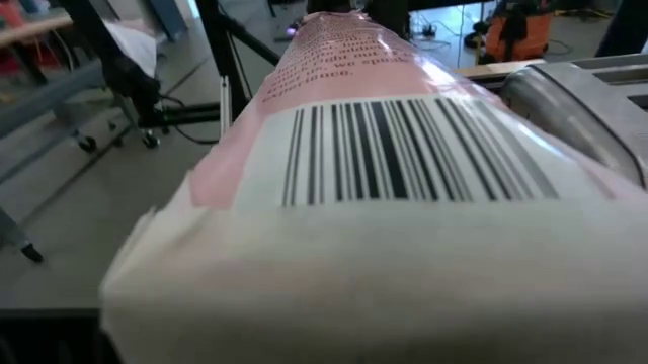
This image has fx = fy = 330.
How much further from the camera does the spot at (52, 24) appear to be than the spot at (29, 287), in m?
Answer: Approximately 0.26 metres
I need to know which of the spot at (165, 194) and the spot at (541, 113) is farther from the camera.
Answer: The spot at (165, 194)
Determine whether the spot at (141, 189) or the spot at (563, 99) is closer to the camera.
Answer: The spot at (563, 99)
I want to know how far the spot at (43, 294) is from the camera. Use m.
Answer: Approximately 1.51 metres
